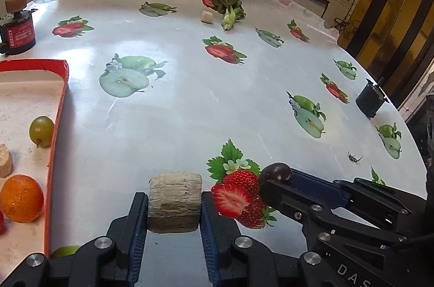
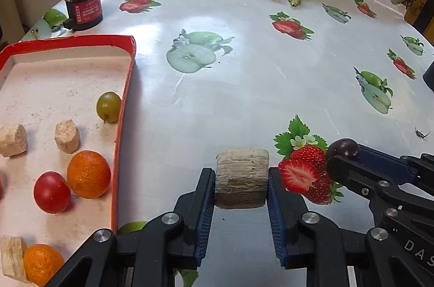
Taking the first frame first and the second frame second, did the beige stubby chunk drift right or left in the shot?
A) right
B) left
A) right
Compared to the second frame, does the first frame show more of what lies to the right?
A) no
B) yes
B) yes
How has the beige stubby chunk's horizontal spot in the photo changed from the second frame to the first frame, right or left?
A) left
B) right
A) left
